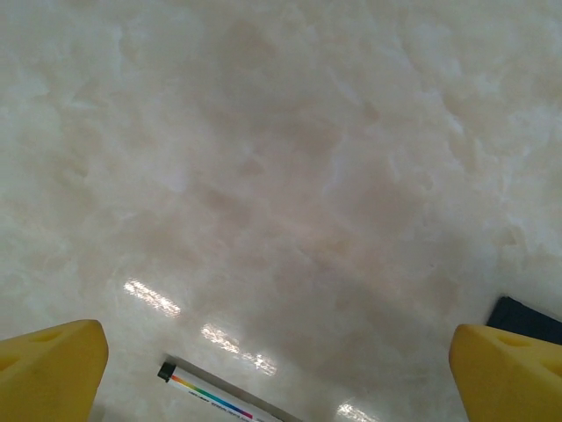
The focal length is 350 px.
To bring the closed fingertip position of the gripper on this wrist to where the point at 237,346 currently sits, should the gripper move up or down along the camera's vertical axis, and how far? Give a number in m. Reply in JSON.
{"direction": "down", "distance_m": 0.049}

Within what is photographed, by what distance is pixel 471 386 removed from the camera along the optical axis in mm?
85

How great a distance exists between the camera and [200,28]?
0.638ft

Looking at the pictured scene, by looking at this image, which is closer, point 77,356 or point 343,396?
point 77,356

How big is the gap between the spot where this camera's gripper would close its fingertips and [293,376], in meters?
0.14

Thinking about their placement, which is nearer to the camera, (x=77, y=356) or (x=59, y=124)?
(x=77, y=356)

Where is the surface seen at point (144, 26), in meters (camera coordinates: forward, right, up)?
(0.192, -0.073, 0.105)

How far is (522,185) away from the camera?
218 millimetres

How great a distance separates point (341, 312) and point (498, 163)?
13.6 cm

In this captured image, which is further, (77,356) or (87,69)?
(87,69)

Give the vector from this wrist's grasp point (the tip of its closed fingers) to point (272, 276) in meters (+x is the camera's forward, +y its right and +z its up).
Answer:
(0.119, -0.002, -0.004)

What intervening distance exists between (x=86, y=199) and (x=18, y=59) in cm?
8.4

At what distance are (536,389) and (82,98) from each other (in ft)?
0.74

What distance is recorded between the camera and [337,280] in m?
0.22

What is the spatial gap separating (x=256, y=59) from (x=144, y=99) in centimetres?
6.8

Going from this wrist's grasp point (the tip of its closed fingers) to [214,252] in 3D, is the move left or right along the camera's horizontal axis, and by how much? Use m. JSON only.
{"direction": "left", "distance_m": 0.037}

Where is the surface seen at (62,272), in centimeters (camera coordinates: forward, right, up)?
(20.3, -12.6, -3.5)

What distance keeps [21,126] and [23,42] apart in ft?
0.15

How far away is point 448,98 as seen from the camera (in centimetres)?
20.8

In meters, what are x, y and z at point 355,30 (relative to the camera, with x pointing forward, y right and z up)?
(0.200, 0.047, 0.107)

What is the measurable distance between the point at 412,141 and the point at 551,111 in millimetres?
92

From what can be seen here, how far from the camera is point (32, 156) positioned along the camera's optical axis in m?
0.20

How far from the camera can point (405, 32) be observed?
0.663 feet

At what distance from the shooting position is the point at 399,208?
0.21m

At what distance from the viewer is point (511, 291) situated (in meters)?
0.23
